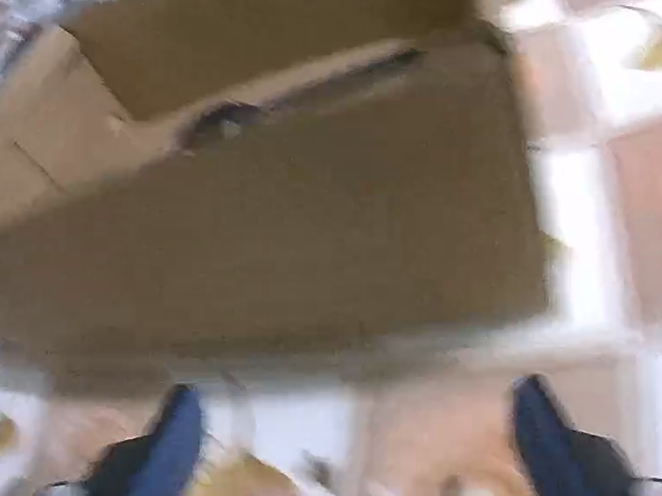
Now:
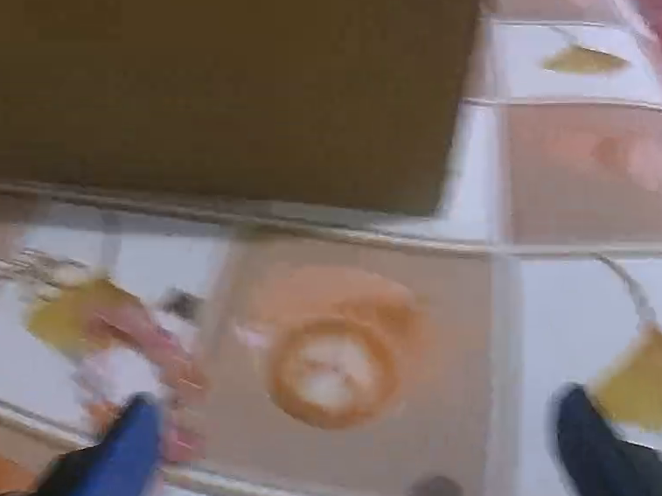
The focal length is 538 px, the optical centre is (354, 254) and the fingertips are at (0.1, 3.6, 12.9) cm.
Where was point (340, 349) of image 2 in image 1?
out of view
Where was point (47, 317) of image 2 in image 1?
out of view
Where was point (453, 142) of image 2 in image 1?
[543, 231]
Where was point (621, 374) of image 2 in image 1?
out of view
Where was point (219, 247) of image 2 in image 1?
[344, 403]
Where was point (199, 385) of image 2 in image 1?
out of view
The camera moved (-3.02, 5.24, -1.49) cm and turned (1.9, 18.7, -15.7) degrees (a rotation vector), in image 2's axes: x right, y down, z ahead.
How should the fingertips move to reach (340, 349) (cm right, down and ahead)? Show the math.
Same point in image 1: out of view, so can't triangulate
Depth by eye ≈ 16.6 cm
Right of the camera = (x - centre x) * depth / focal length = (340 - 354) * 16.6 / 538 = -0.4 cm
Down from the camera = (y - centre y) * depth / focal length = (349 - 254) * 16.6 / 538 = 2.9 cm
Offset = (right, down, depth) - fingertips = (-0.4, 2.9, 16.6) - (0.1, 3.6, 12.9) = (-0.5, -0.7, 3.7) cm
Between the fingers? no
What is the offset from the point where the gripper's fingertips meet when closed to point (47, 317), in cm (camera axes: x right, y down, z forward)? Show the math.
Same point in image 1: out of view, so can't triangulate
Depth by eye ≈ 17.0 cm
Right of the camera ≈ -11.0 cm
Down from the camera ≈ 2.3 cm
Offset = (right, down, depth) - fingertips = (-11.0, 2.3, 17.0) - (0.1, 3.6, 12.9) = (-11.1, -1.3, 4.1) cm
Between the fingers? no
